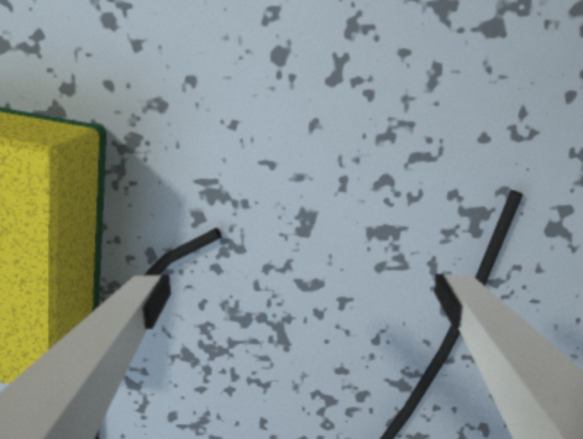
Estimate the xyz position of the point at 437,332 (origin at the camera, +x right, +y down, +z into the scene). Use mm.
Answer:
(68, 52, 218)

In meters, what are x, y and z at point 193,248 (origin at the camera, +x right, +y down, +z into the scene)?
(-0.042, 0.012, 0.201)

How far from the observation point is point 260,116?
183mm

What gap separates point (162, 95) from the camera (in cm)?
18.2

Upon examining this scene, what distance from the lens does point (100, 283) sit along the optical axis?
21.5cm

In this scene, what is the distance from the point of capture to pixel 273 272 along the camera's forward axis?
0.21m

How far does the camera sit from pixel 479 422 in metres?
0.24

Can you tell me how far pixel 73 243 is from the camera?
0.18 m

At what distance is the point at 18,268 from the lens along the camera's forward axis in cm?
16.8

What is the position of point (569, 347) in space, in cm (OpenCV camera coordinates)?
(12.9, 5.9, 21.8)

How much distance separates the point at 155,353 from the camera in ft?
0.75

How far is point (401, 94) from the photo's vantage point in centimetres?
17.7
